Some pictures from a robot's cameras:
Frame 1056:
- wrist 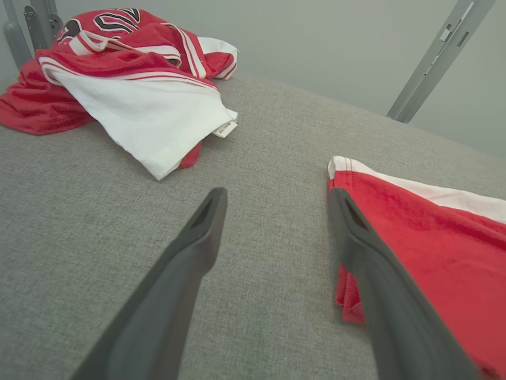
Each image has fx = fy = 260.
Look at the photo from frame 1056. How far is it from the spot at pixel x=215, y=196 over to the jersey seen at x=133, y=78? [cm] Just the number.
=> 19.7
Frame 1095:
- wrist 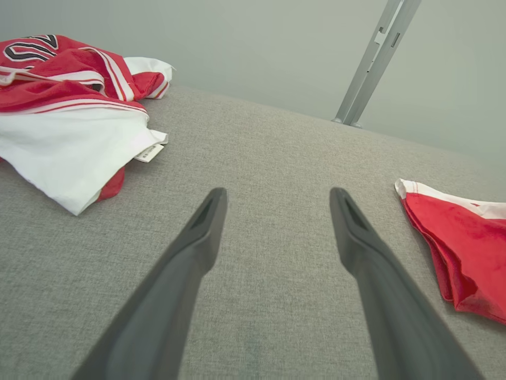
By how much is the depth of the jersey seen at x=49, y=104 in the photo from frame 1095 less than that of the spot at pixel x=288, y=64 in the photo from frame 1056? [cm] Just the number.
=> 44.4
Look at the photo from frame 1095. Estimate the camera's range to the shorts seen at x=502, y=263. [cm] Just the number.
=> 23.1
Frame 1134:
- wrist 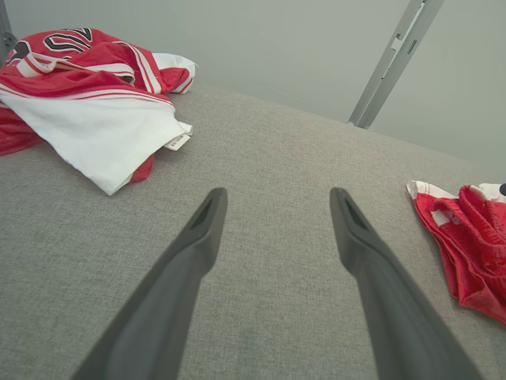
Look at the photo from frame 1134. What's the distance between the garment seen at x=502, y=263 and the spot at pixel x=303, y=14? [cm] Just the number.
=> 62.9
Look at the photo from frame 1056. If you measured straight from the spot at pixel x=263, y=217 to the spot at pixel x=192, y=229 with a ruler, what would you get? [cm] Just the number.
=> 12.7
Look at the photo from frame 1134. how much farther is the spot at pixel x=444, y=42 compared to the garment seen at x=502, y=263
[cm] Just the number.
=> 39.2
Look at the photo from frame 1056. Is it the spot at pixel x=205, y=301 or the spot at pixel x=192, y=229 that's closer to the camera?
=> spot at pixel x=192, y=229
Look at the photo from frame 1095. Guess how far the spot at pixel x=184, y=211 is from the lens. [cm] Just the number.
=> 22.2
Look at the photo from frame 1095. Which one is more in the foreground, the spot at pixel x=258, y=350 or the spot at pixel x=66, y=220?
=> spot at pixel x=258, y=350
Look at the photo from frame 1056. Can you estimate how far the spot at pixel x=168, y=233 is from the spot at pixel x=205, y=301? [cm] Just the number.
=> 5.3
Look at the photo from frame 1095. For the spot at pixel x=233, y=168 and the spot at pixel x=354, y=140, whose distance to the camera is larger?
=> spot at pixel x=354, y=140
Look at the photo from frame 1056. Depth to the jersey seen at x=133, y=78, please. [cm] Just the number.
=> 23.6
